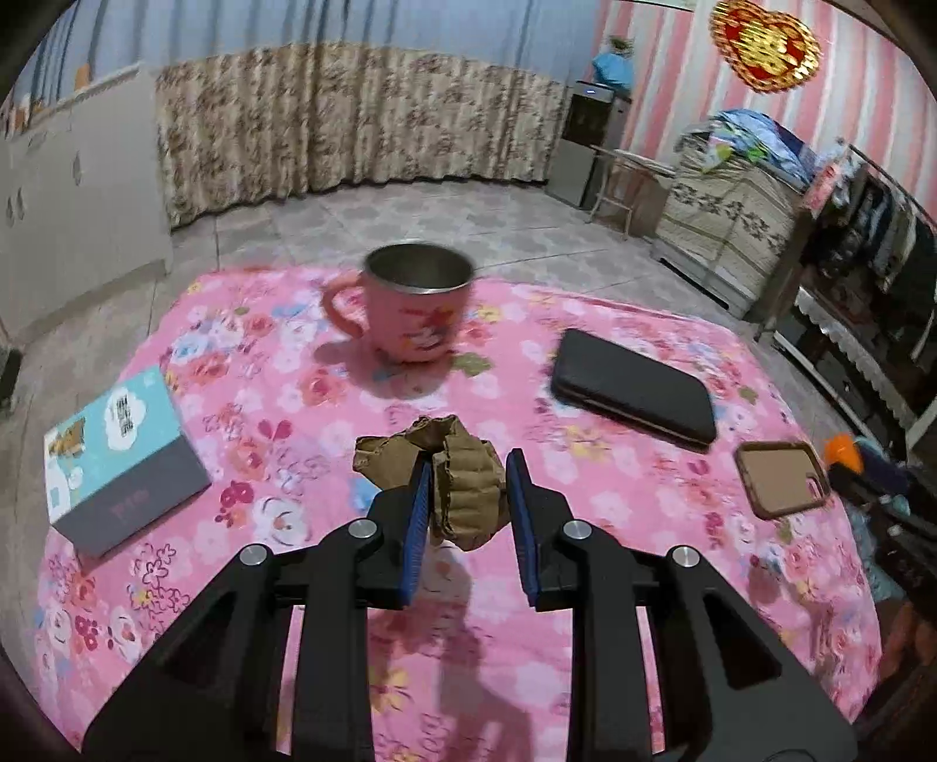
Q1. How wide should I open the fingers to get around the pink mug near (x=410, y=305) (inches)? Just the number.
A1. 3.0

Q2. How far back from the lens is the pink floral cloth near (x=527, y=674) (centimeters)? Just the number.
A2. 12.3

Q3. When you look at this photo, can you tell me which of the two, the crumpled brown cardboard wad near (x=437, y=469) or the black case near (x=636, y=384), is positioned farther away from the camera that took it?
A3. black case

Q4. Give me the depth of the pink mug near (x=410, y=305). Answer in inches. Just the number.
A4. 8.5

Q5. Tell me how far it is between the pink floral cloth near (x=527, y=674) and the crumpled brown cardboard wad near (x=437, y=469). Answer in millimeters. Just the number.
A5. 119

